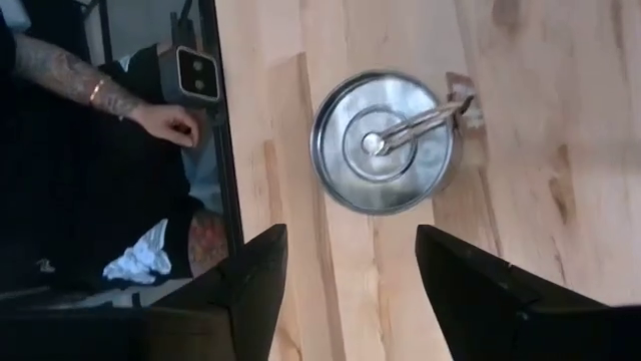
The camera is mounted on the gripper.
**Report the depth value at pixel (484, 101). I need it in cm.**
about 22.4 centimetres

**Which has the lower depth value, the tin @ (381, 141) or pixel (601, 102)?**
the tin @ (381, 141)

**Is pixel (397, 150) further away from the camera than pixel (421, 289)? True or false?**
false

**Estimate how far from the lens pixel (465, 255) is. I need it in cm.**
about 8.0 centimetres

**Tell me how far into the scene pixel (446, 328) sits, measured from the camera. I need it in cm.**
about 8.6 centimetres

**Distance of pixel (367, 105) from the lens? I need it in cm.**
about 17.1 centimetres

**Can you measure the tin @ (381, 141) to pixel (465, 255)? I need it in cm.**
about 9.4 centimetres

